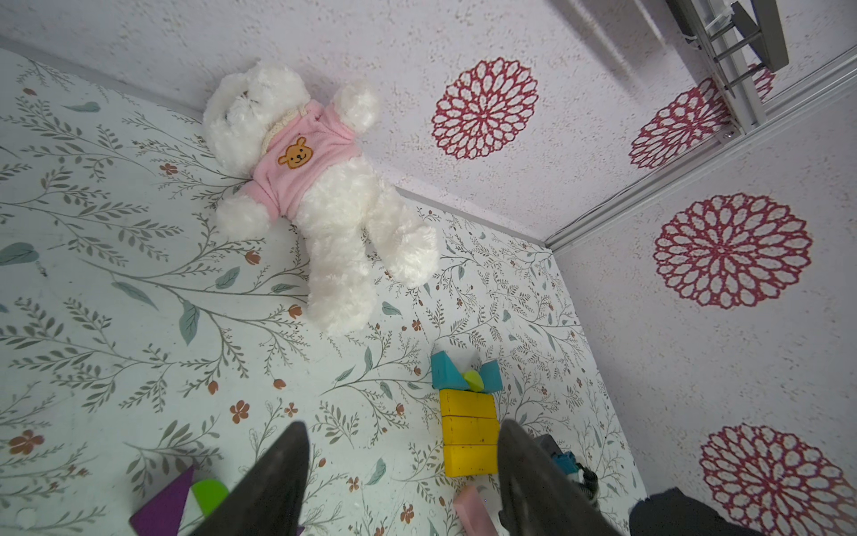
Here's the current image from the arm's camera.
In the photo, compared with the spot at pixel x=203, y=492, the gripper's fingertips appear higher.
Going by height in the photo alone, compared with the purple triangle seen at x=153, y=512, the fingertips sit higher.
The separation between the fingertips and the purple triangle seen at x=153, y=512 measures 23.3 centimetres.
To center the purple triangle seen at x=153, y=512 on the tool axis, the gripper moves 17.5 centimetres to the left and 14.7 centimetres down.
